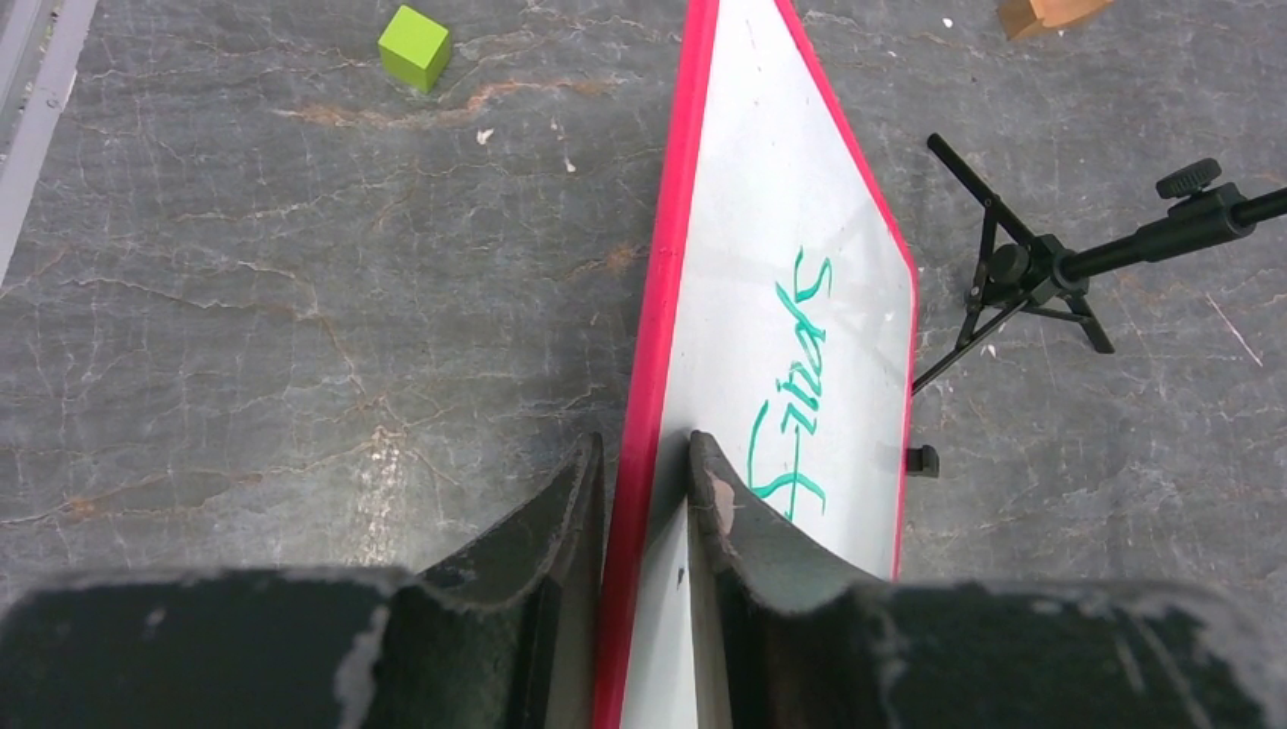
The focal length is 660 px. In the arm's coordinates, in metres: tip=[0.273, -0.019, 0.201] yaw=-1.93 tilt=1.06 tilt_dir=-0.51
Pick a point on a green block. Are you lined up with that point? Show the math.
Green block: at (418, 38)
Going straight down, the gripper lands at: (552, 463)
Error right in the image ≈ -0.073 m
Error up in the image ≈ 0.205 m
Image right, in the arm's axes = (cos(yaw), sin(yaw)) = (cos(-1.93), sin(-1.93)) = (-0.352, -0.936)
Image up, in the arm's axes = (-sin(yaw), cos(yaw)) = (0.936, -0.352)
Move = error right * image right + error up * image up = -0.073 * (-0.352, -0.936) + 0.205 * (0.936, -0.352) = (0.218, -0.004) m
Goal = tip + move = (0.273, -0.019) + (0.218, -0.004) = (0.491, -0.023) m
Distance to move = sqrt(0.218^2 + (-0.004)^2) = 0.218 m
Lined up (within 0.02 m)? 0.218 >= 0.02, so no
